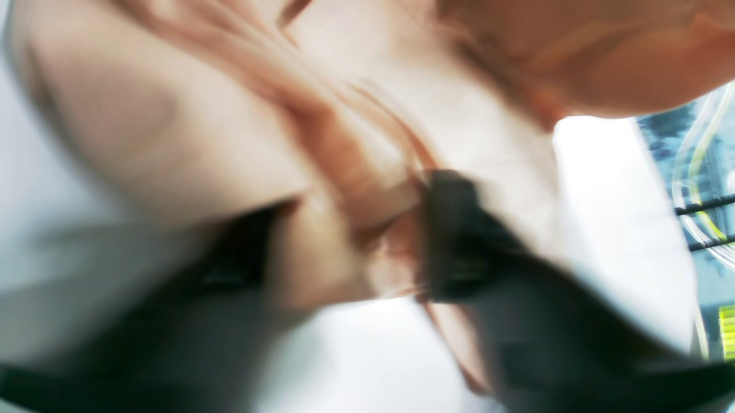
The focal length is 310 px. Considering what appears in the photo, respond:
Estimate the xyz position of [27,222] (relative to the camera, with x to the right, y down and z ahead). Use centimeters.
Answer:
(-7.6, 0.3, 6.7)

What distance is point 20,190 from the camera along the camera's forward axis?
0.07 meters

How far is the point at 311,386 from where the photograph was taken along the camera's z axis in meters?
0.09

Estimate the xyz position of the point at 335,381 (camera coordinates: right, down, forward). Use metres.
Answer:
(-0.012, 0.053, 0.096)

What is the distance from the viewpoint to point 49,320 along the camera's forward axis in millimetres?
64

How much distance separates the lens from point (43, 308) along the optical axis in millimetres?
65

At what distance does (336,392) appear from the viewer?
9.6 centimetres

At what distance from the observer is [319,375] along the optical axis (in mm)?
93

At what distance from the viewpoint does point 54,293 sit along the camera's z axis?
6.4cm

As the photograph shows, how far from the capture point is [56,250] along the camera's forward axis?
6.5 centimetres

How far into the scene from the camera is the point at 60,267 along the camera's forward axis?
0.213 feet
